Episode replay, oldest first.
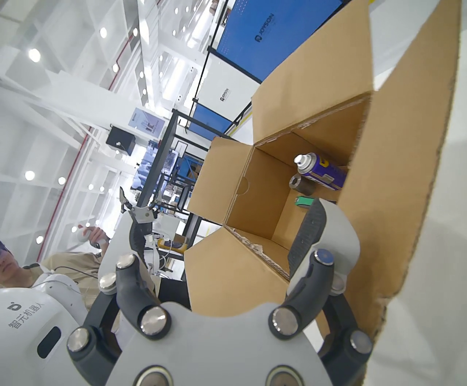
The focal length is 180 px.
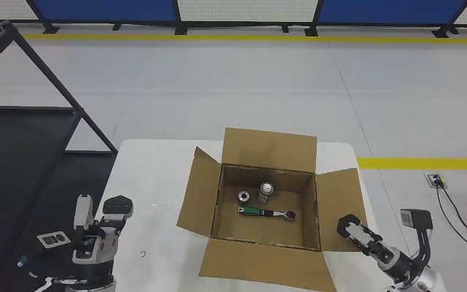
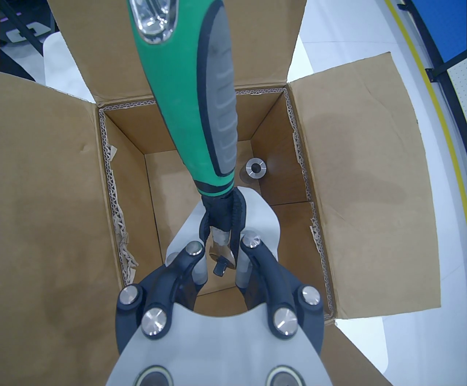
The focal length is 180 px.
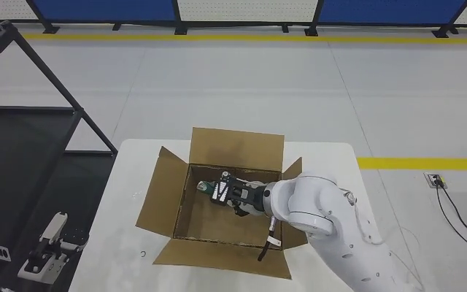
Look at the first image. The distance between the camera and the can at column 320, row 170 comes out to 33 centimeters.
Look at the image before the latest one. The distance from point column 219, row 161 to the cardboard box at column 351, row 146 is 20 centimeters.
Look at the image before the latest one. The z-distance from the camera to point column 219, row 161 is 7 centimeters.
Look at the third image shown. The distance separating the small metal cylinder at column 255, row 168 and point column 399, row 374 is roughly 180 centimeters.
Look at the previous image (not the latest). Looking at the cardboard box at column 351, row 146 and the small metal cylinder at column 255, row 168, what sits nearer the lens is the cardboard box.
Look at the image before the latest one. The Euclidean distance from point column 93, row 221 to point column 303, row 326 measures 20 centimeters.
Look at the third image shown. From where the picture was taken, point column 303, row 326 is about 6 centimeters away.
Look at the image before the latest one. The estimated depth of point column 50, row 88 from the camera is 15 centimeters.
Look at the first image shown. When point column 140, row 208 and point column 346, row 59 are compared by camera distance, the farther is point column 140, row 208.
